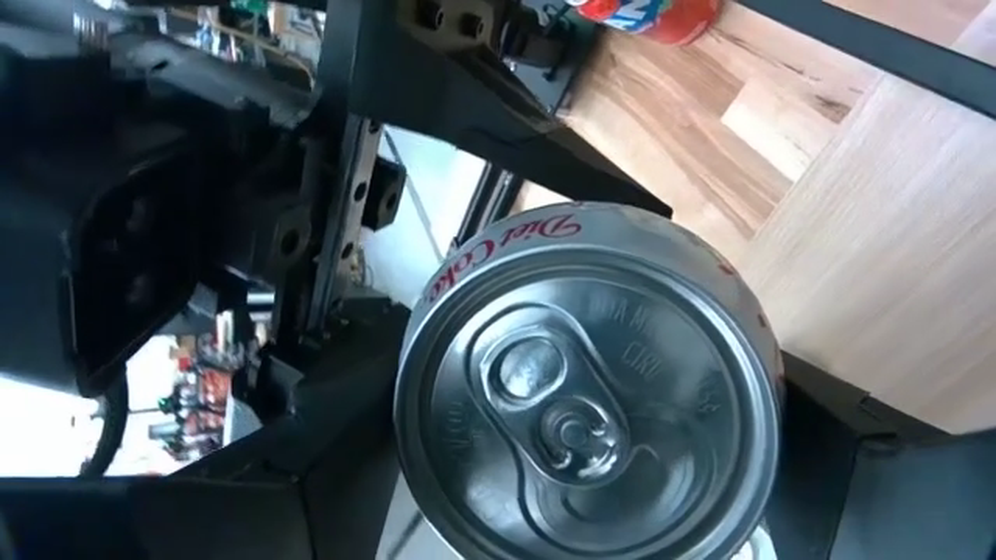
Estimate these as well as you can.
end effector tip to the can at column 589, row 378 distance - 36 millimeters
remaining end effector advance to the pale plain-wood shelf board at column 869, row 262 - 174 millimeters
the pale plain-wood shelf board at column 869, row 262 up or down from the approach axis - down
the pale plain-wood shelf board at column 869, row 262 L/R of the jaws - right
